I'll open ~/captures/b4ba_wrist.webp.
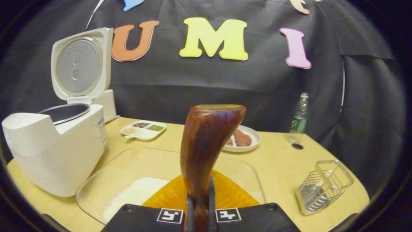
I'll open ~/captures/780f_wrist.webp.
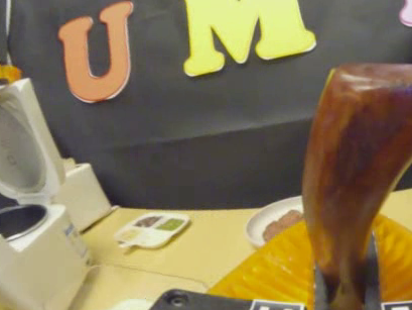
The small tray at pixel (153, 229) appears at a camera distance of 73.9 cm.
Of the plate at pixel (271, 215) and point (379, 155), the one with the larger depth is the plate at pixel (271, 215).
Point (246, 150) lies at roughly 84.2 cm from the camera.
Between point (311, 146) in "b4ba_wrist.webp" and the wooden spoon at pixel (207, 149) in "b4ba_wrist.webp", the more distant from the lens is point (311, 146) in "b4ba_wrist.webp".
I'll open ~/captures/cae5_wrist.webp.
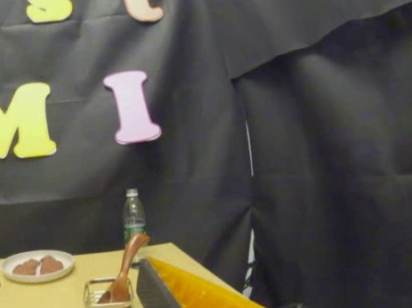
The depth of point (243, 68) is 111.7 cm.
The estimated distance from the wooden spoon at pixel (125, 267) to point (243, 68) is 94.1 cm.
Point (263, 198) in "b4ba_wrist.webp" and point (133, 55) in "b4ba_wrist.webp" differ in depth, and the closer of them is point (263, 198) in "b4ba_wrist.webp".
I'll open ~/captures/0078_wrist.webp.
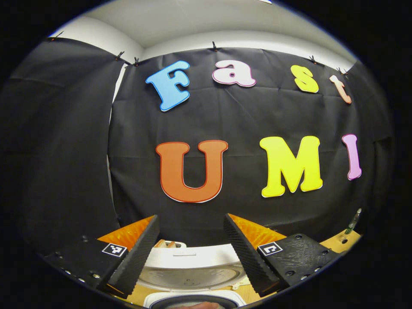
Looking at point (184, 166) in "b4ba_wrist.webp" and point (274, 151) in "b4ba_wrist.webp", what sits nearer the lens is point (184, 166) in "b4ba_wrist.webp".
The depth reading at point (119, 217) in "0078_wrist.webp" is 50.3 cm.
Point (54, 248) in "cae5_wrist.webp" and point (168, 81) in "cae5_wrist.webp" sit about 81.5 cm from each other.
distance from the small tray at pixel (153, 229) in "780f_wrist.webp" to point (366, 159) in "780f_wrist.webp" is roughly 71.9 cm
